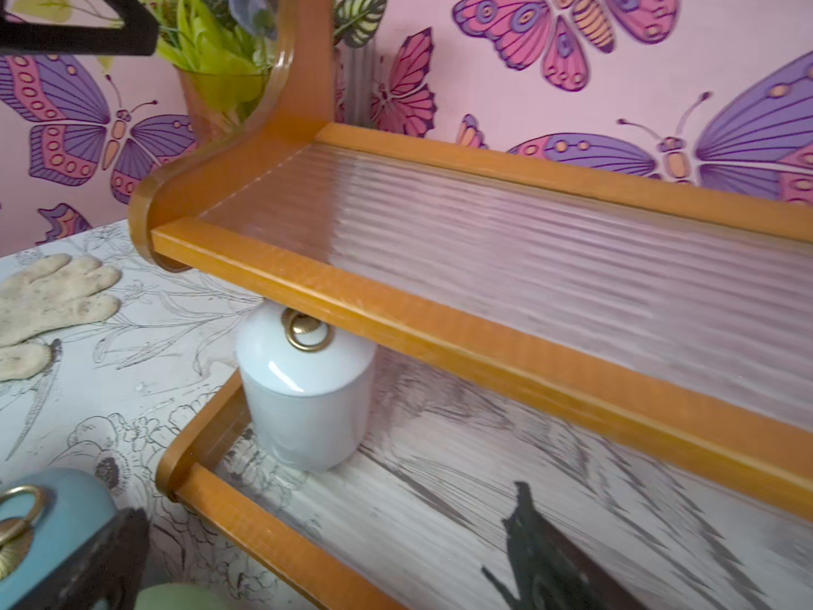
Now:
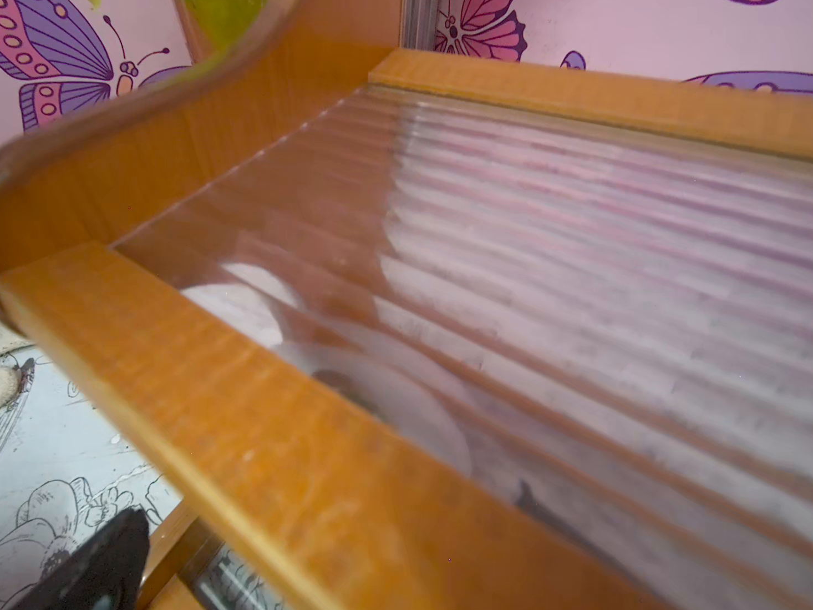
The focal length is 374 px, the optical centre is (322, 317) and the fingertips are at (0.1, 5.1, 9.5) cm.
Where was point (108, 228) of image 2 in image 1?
[193, 211]
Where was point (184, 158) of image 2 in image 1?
[225, 179]
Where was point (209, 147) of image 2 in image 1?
[235, 174]
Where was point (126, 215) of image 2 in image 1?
[199, 206]
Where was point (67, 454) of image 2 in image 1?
[101, 400]
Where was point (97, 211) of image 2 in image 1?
[190, 202]
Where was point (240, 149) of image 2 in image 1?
[249, 176]
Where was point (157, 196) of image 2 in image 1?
[212, 198]
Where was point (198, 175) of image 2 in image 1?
[230, 188]
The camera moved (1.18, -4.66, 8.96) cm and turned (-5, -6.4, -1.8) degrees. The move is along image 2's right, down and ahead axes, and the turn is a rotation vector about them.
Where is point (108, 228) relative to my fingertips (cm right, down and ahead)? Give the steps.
In image 1: (193, 211)
Lens distortion: small
With the camera's turn undone = (193, 211) rotated by (5, 6.4, 1.8) degrees = (239, 175)
Disparity in x = 239 - 108 = 131 px
Pixels from centre = 239 - 322 = -83 px
Depth = (focal length * move right - pixels from centre * move ahead) / disparity = (374 * 1.18 - (-83) * 8.96) / 131 = (441.32 - (-743.68)) / 131 = 1185 / 131 = 9.0 cm
Right of the camera: about -5.2 cm
Down from the camera: about -2.0 cm
Offset = (right, down, depth) - fingertips = (-5.2, -2.0, 9.0) - (0.1, 5.1, 9.5) = (-5.3, -7.1, -0.5) cm
Would closing now pinch that exact spot? no
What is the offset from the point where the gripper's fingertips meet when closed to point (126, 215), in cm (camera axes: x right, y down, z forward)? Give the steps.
In image 1: (199, 206)
Lens distortion: small
With the camera's turn undone = (199, 206) rotated by (5, 6.4, 1.8) degrees = (245, 170)
Disparity in x = 245 - 126 = 119 px
Pixels from centre = 245 - 322 = -77 px
Depth = (focal length * move right - pixels from centre * move ahead) / disparity = (374 * 1.18 - (-77) * 8.96) / 119 = (441.32 - (-689.92)) / 119 = 1131.24 / 119 = 9.5 cm
Right of the camera: about -5.0 cm
Down from the camera: about -2.4 cm
Offset = (right, down, depth) - fingertips = (-5.0, -2.4, 9.5) - (0.1, 5.1, 9.5) = (-5.1, -7.5, 0.0) cm
Would closing now pinch that exact spot? no
